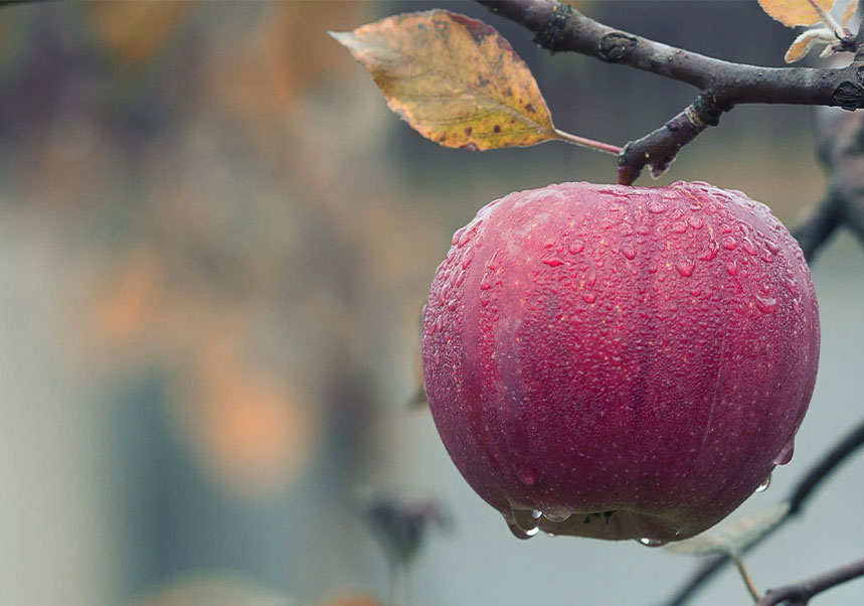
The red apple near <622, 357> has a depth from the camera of 28.1cm.
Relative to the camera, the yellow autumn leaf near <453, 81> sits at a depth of 30.1cm.
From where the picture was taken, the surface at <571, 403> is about 28.3cm away.
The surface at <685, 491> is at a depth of 29.3cm.
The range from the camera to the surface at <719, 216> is 29.2cm.
